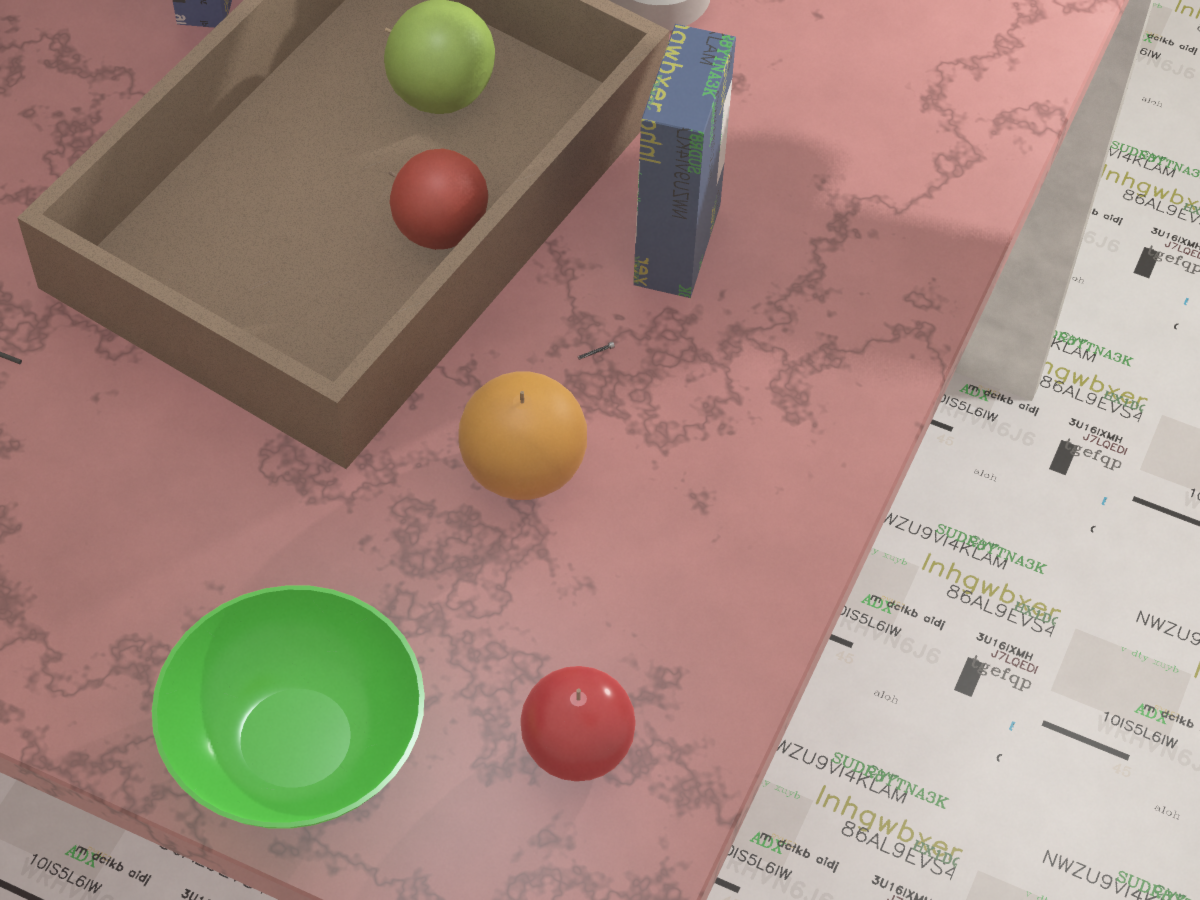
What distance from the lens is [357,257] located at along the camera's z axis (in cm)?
161.1

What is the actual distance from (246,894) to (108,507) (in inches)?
25.00

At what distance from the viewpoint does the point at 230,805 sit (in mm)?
1361

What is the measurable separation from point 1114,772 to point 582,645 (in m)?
0.83

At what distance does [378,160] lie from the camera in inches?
65.30

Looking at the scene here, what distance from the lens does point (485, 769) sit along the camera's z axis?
1.40 meters

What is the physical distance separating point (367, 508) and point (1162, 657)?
3.150 ft

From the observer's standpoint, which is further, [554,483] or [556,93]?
[556,93]

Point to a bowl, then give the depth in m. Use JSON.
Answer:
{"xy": [288, 706], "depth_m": 1.419}

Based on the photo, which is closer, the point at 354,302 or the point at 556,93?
the point at 354,302

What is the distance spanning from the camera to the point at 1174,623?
2.20 m

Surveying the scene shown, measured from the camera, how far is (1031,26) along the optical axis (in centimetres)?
174.5

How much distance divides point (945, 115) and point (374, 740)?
24.98 inches

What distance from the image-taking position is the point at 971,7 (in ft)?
5.76

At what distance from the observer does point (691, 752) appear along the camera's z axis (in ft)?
4.63

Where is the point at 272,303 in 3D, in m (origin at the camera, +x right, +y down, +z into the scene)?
(-0.220, -0.099, 1.588)

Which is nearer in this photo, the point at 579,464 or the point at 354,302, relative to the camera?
the point at 579,464

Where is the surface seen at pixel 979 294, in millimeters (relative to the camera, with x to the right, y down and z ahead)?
(258, -106, 1606)
